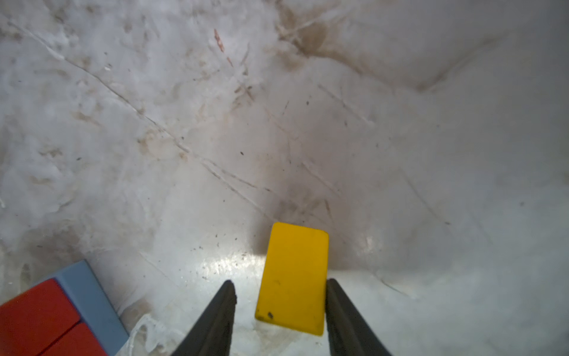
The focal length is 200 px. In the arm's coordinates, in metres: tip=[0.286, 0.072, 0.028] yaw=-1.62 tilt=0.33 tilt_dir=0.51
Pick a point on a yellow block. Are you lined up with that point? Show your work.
Yellow block: at (293, 283)
Spot straight below the gripper: (277, 290)
Offset right in the picture: about 0.008 m
Offset up in the picture: about 0.006 m
Picture right, in the arm's axes = (cos(yaw), sin(yaw)) = (cos(-1.62), sin(-1.62)) = (-0.049, -0.999)
Picture up, in the arm's axes = (-sin(yaw), cos(yaw)) = (0.999, -0.049)
Move = offset right * picture right + offset up * picture up = 0.008 * (-0.049, -0.999) + 0.006 * (0.999, -0.049) = (0.006, -0.008) m
New position = tip + move = (0.286, 0.072) + (0.006, -0.008) = (0.292, 0.064) m
Length of the move = sqrt(0.006^2 + (-0.008)^2) = 0.010 m
Lined up (within 0.02 m)? 0.010 < 0.02, so yes
